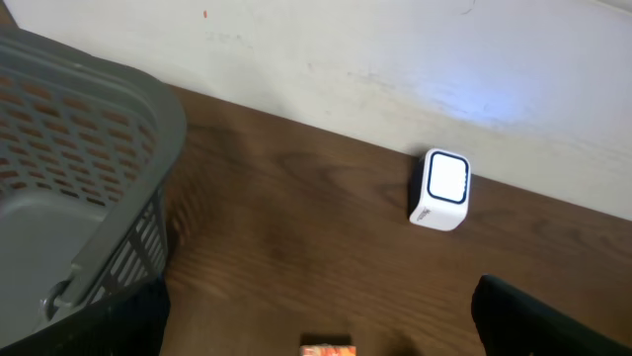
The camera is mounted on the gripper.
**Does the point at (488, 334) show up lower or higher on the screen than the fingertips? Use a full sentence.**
In the shot, the point at (488, 334) appears lower than the fingertips.

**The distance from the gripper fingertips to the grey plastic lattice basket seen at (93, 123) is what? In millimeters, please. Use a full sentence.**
Measured at the fingertips, my distance to the grey plastic lattice basket seen at (93, 123) is 337 mm.

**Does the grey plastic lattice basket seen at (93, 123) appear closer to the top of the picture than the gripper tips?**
Yes.

